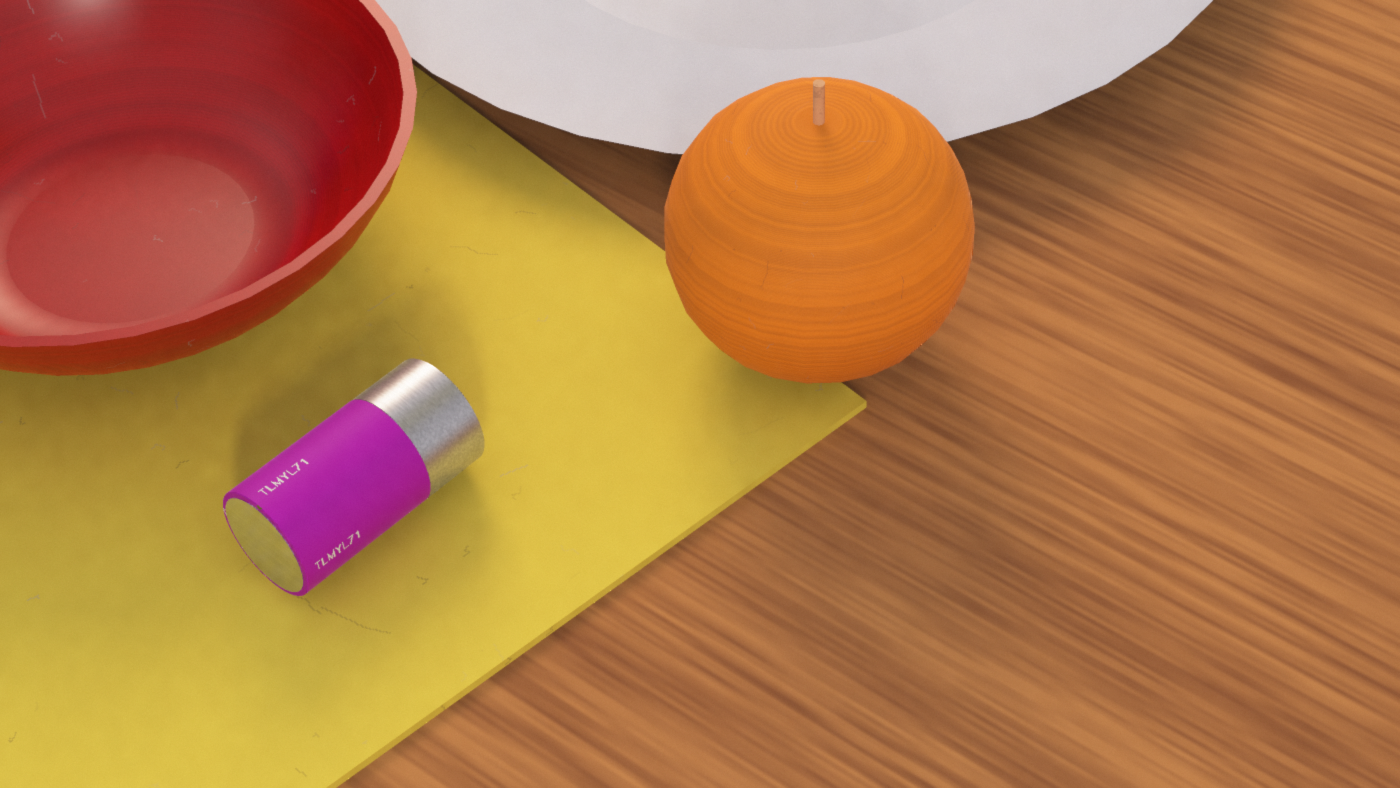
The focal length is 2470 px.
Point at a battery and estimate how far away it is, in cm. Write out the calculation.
Pixel: (354, 476)
Edges: (248, 557), (463, 395)
Apparent size = √((463 − 248)² + (557 − 395)²) = 269 px
Real size ≈ 5.5 cm
Depth = focal length × real size / apparent size = 2470 × 5.5 / 269 = 50.5 cm
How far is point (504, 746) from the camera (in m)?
0.48
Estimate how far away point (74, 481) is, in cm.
53.2
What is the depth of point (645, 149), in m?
0.60
